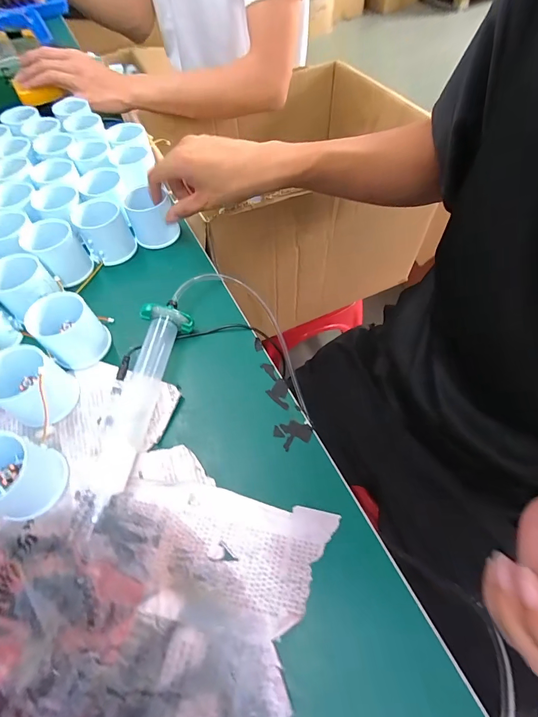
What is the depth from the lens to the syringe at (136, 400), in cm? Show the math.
Opposite edges: (180, 310), (91, 519)
Physical size parallel to the image plane ≈ 19.7 cm
Size in the image = √((180 − 91)² + (519 − 310)²) = 227 px
Focal length ≈ 350 px
Depth = focal length × physical size / size in the image = 350 × 19.7 / 227 = 30.4 cm
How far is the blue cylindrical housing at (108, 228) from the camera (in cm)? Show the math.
Opposite edges: (87, 200), (125, 262)
Physical size parallel to the image plane ≈ 8.4 cm
Size in the image = √((125 − 87)² + (262 − 200)²) = 73 px
Depth = focal length × physical size / size in the image = 350 × 8.4 / 73 = 40.3 cm
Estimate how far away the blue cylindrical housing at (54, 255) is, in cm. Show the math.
Opposite edges: (28, 223), (87, 278)
Physical size parallel to the image plane ≈ 8.9 cm
Size in the image = √((87 − 28)² + (278 − 223)²) = 81 px
Depth = focal length × physical size / size in the image = 350 × 8.9 / 81 = 38.5 cm
